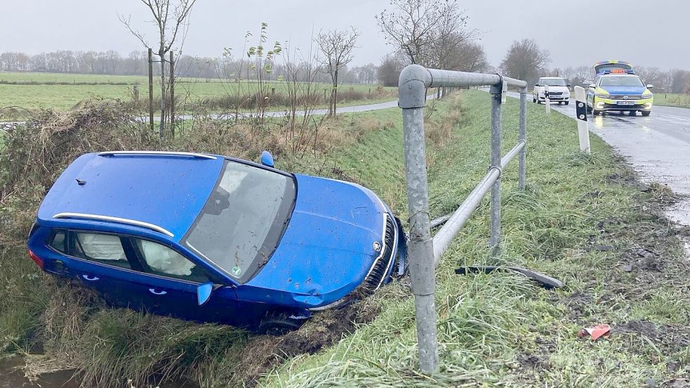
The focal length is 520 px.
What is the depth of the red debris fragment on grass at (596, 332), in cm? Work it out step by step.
Opposite edges: (578, 335), (610, 326)
Physical size ≈ 16.1 cm
Apparent size = √((610 − 578)² + (335 − 326)²) = 33 px
Depth = focal length × physical size / apparent size = 520 × 16.1 / 33 = 253.7 cm
